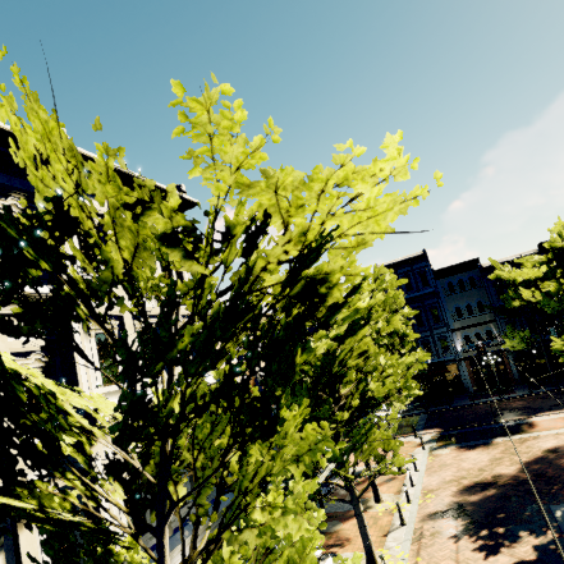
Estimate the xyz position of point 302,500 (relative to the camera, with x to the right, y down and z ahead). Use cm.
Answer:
(37, 396, 729)

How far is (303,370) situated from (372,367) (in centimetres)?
282

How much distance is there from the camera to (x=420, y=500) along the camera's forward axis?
1810 centimetres

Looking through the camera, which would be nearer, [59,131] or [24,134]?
[59,131]

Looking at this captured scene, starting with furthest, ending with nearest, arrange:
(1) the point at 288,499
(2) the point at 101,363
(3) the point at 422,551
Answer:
1. (3) the point at 422,551
2. (2) the point at 101,363
3. (1) the point at 288,499

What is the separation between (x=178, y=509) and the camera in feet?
22.2

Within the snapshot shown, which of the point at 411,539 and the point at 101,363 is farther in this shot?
the point at 411,539

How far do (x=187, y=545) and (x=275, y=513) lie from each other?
623cm

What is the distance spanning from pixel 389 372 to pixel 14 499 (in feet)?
40.1

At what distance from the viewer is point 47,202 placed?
216 inches

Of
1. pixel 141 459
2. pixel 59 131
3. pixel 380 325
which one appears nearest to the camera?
pixel 59 131

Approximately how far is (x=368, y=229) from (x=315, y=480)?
474cm

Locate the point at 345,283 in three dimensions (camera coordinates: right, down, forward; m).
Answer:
(1.00, 0.03, 6.36)

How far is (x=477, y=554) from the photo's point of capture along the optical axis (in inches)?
513

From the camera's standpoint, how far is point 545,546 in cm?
1256

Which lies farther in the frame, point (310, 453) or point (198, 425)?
point (198, 425)

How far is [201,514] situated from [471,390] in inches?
1477

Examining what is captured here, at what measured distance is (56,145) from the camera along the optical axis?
16.7ft

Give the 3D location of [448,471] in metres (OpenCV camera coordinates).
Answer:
(8.56, 9.75, 20.77)

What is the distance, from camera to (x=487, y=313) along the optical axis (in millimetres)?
38642

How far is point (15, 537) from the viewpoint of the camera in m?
7.67

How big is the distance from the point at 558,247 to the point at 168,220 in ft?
79.0

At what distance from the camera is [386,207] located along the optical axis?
545cm
